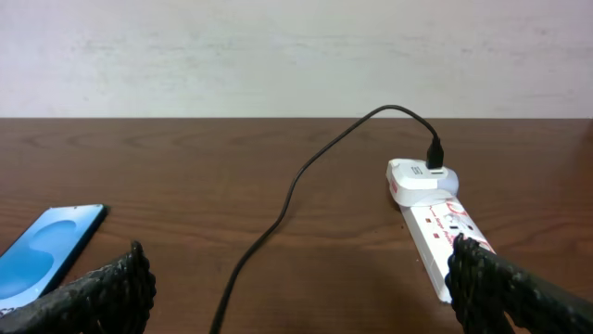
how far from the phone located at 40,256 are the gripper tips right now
It measures 13.3 in.
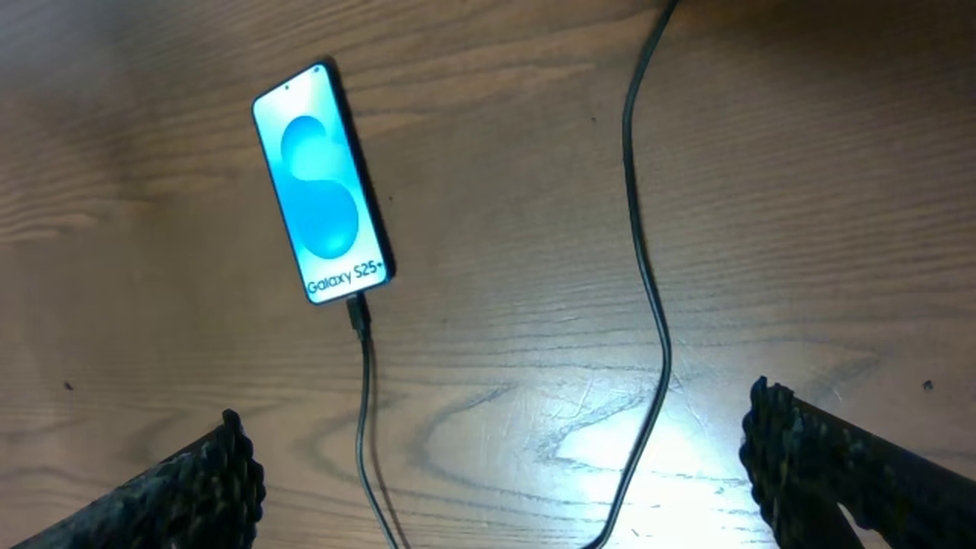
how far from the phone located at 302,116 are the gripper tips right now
It measures 12.2 in.
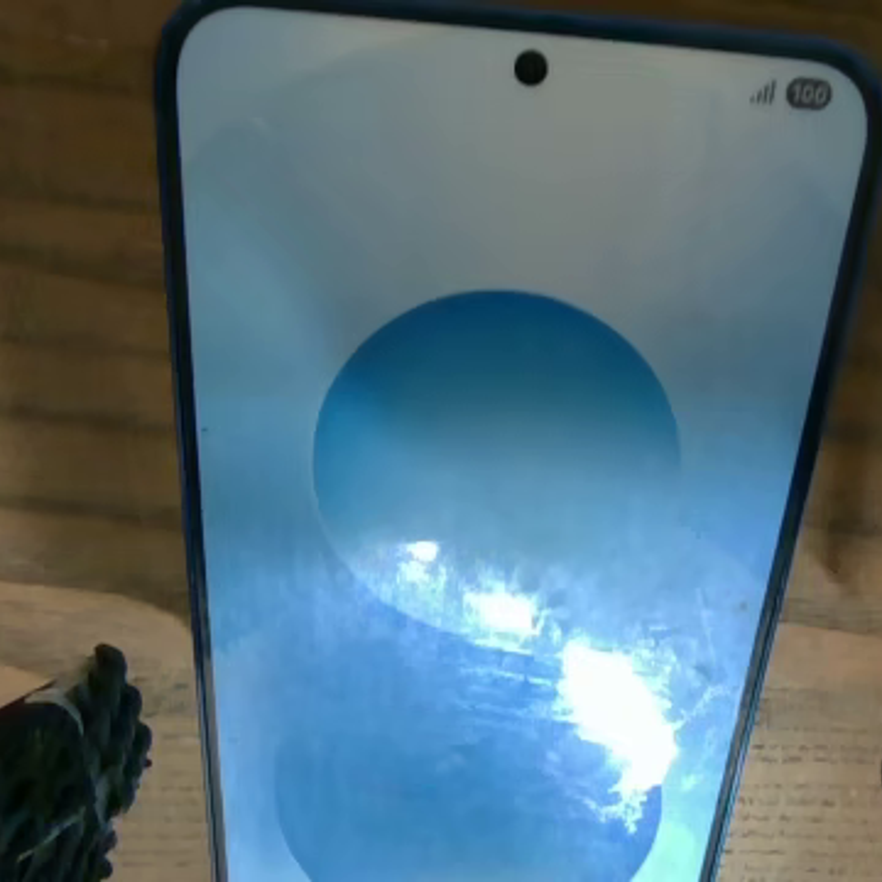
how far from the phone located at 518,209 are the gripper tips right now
It measures 2.3 in.
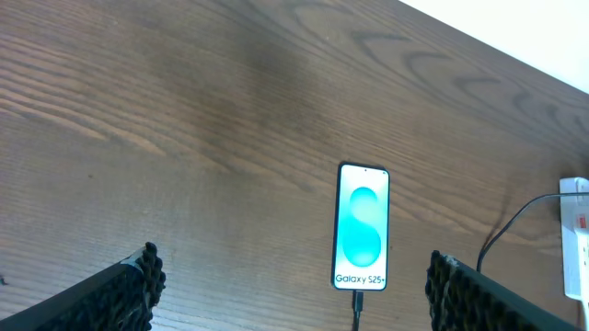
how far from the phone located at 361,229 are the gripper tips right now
It measures 12.0 in.
